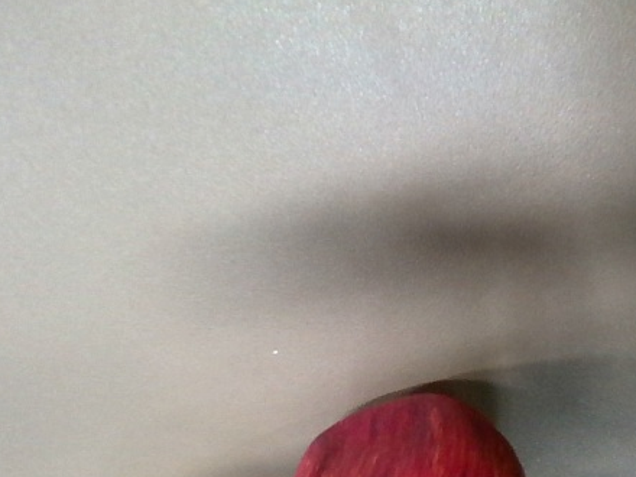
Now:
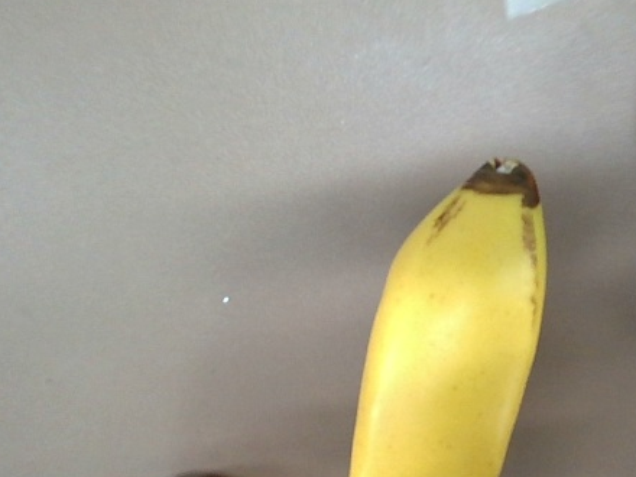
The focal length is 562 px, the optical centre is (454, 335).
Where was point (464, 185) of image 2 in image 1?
moved
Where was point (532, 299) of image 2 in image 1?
moved
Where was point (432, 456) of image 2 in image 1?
out of view
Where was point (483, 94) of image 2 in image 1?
out of view
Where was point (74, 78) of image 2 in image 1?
out of view
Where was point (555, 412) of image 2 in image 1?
out of view
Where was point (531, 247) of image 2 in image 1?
moved
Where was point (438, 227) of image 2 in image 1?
moved
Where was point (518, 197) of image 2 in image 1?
moved
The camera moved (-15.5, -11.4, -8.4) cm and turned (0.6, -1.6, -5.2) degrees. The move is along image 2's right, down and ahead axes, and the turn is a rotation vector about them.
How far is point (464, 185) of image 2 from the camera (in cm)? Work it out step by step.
Match in image 1: it moved, so can't triangulate
Estimated depth ≈ 11.8 cm
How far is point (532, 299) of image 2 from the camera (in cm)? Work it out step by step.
Match in image 1: it moved, so can't triangulate
Estimated depth ≈ 11.4 cm
